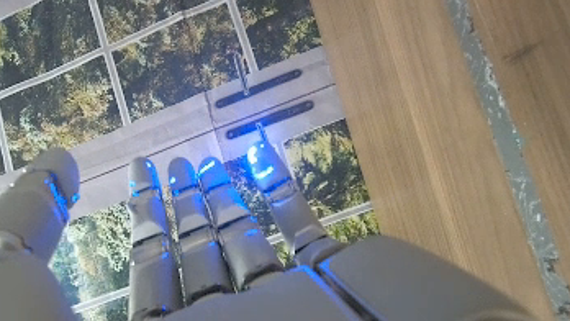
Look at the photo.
Query: Out of pixel column 369, row 103 and pixel column 538, row 84, which one is the farther away?
A) pixel column 538, row 84
B) pixel column 369, row 103
Result: B
Query: Compared to pixel column 156, row 305, how much farther from the lens is pixel column 416, row 158?
A) 278 millimeters
B) 560 millimeters
C) 138 millimeters
D) 1128 millimeters
Result: A
Query: Report the depth value at pixel column 102, row 36.
A) 793 millimeters
B) 533 millimeters
C) 359 millimeters
D) 241 millimeters
Result: B
Query: Judging by depth only, is pixel column 344, row 140 nearer to the viewer than pixel column 495, row 212?
A) Yes
B) No
Result: B
